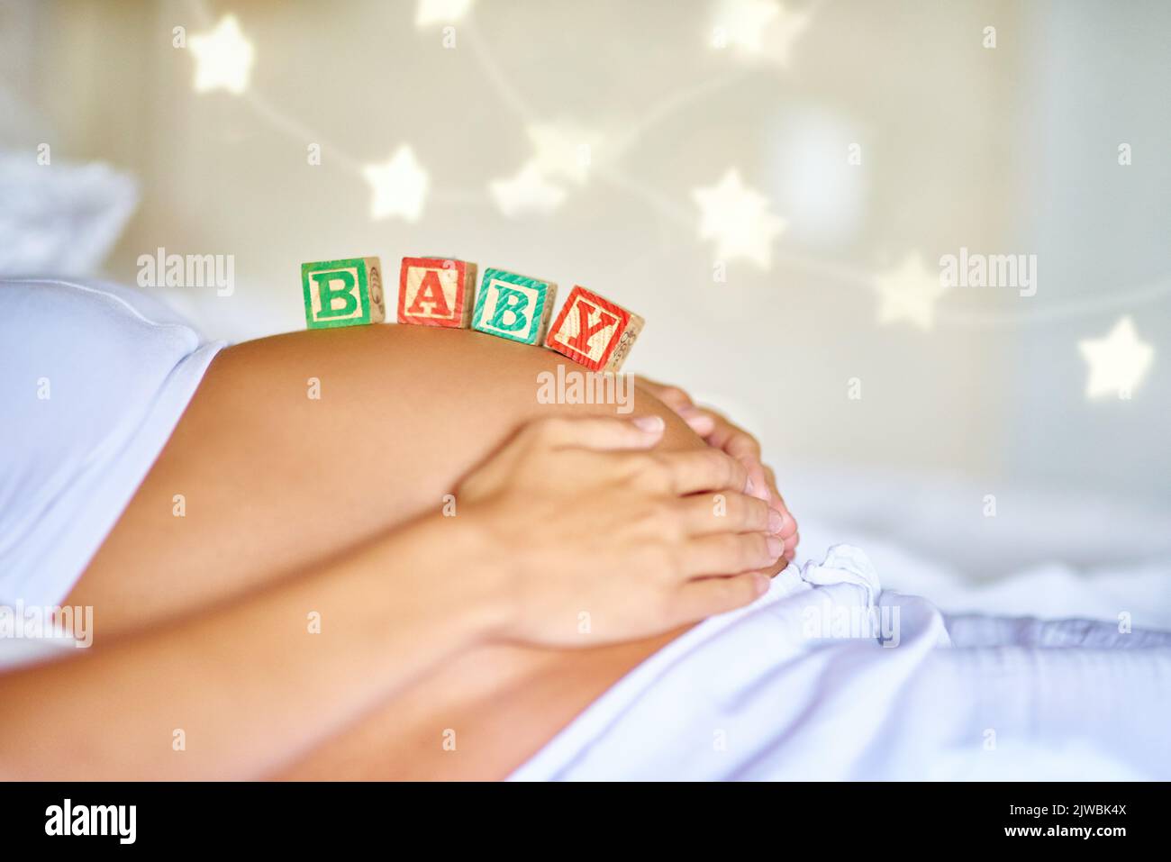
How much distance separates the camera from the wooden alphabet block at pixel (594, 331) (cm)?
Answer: around 68.0 centimeters
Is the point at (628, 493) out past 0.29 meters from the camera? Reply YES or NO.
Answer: YES
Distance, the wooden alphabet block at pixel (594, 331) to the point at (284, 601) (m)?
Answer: around 0.223 meters
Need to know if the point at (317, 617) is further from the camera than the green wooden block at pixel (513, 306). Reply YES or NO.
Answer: NO
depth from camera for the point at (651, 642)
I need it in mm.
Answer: around 598 millimeters
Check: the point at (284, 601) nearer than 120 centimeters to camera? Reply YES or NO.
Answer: YES
